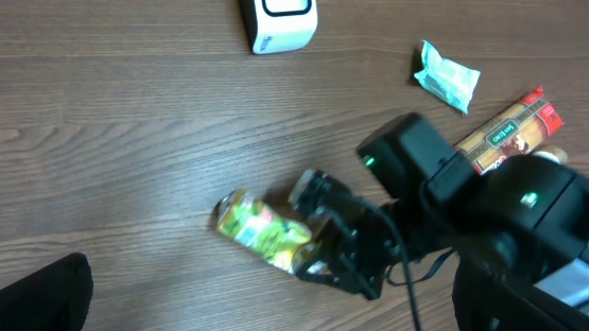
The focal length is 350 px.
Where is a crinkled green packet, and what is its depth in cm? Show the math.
Pixel: (446, 77)
Edges: (435, 95), (453, 63)
Size in pixels = sqrt((453 - 435)^2 + (95 - 63)^2) = 37 px
True size ≈ 6.4 cm
Distance from the camera = focal length * true size / size in pixels = 350 * 6.4 / 37 = 60.5 cm
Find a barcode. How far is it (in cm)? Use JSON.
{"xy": [245, 239], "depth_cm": 40.2}
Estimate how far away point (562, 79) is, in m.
0.700
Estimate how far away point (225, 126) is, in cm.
46.6
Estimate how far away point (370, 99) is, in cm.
54.6
